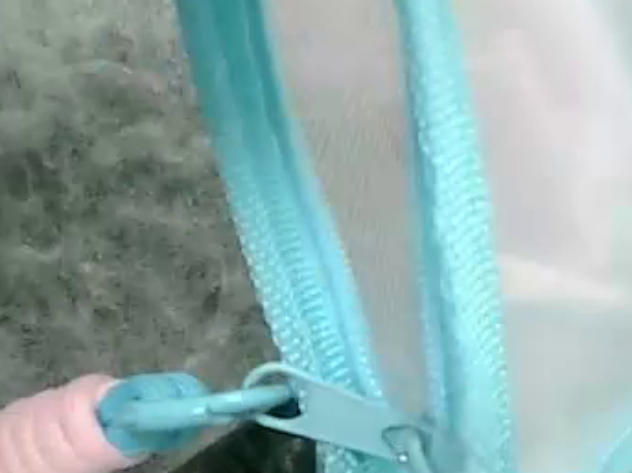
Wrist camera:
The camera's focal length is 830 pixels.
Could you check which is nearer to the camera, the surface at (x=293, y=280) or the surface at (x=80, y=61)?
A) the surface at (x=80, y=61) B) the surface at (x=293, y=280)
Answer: B) the surface at (x=293, y=280)
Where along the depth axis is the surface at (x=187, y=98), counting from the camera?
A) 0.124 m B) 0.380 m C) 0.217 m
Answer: C) 0.217 m
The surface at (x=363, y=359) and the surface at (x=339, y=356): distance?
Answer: 0.003 m
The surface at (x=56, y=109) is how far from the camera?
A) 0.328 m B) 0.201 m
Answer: B) 0.201 m
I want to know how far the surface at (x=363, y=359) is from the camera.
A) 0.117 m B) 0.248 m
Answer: A) 0.117 m
